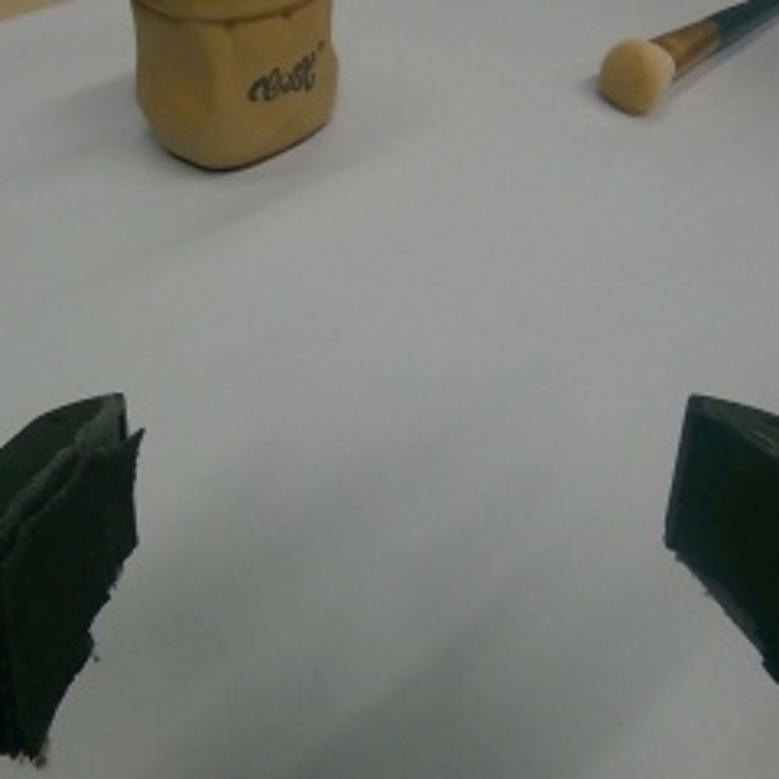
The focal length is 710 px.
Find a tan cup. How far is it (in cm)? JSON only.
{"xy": [232, 56], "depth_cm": 25.4}
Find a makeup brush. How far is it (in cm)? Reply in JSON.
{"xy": [644, 63], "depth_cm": 30.9}
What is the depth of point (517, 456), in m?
0.206
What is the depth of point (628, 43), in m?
0.315
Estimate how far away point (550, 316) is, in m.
0.241
